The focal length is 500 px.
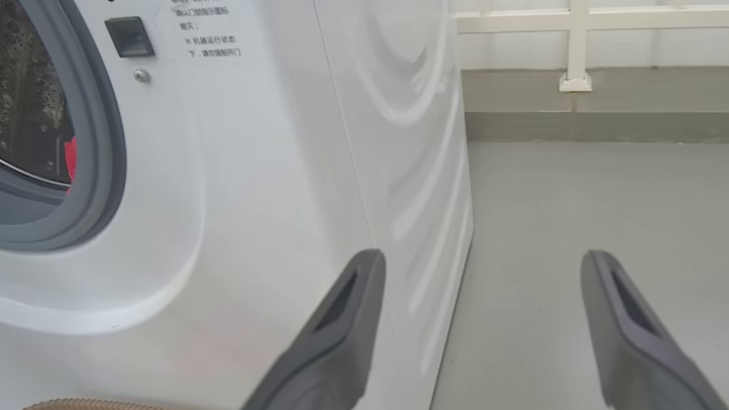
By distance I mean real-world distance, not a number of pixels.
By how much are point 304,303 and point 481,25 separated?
3.373 feet

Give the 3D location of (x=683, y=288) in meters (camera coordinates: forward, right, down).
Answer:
(0.675, 0.484, 0.128)

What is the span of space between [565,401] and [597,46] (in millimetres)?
1027

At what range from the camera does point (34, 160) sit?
584 millimetres

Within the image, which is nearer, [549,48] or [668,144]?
[668,144]

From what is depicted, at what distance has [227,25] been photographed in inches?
10.90

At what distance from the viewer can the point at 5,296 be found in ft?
1.79

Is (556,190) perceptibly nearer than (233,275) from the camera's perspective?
No

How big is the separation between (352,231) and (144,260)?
0.612 feet

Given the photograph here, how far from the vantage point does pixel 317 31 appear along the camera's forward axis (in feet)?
1.04

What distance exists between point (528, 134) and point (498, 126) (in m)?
0.07

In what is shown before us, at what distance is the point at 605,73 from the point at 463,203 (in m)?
0.74

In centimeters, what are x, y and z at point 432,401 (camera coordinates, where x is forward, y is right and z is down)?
(62.2, 8.6, 25.3)

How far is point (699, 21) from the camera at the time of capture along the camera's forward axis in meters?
1.01

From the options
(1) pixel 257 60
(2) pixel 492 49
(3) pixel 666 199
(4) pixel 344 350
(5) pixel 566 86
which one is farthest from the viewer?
(2) pixel 492 49

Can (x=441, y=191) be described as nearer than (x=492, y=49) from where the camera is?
Yes

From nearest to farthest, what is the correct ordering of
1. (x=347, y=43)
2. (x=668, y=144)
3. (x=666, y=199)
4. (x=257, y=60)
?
(x=257, y=60)
(x=347, y=43)
(x=666, y=199)
(x=668, y=144)

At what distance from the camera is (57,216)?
0.45m

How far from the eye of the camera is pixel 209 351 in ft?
1.52

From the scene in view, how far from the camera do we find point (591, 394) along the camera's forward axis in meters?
0.57

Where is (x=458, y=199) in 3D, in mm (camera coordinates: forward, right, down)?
(742, 142, -8)

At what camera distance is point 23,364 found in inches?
23.08

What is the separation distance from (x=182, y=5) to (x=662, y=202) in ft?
2.88
